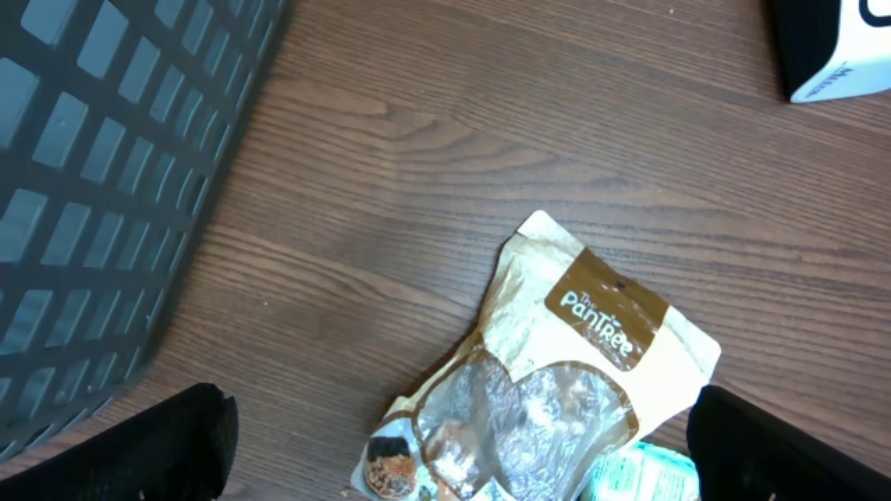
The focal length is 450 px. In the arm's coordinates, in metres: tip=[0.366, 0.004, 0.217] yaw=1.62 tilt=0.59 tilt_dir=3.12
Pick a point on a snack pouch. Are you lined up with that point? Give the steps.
Snack pouch: pixel (582, 362)
Where the gripper would land: (430, 341)
Offset right in the image ≈ 0.097 m
Offset up in the image ≈ -0.011 m
Image right, in the arm's axes = (cos(yaw), sin(yaw)) = (cos(1.62), sin(1.62)) = (-0.049, 0.999)
Image up, in the arm's axes = (-sin(yaw), cos(yaw)) = (-0.999, -0.049)
Move = offset right * image right + offset up * image up = 0.097 * (-0.049, 0.999) + (-0.011) * (-0.999, -0.049) = (0.006, 0.097) m
Goal = tip + move = (0.366, 0.004) + (0.006, 0.097) = (0.372, 0.101) m
Length of the move = sqrt(0.006^2 + 0.097^2) = 0.097 m
Lined up (within 0.02 m)? 0.097 >= 0.02, so no
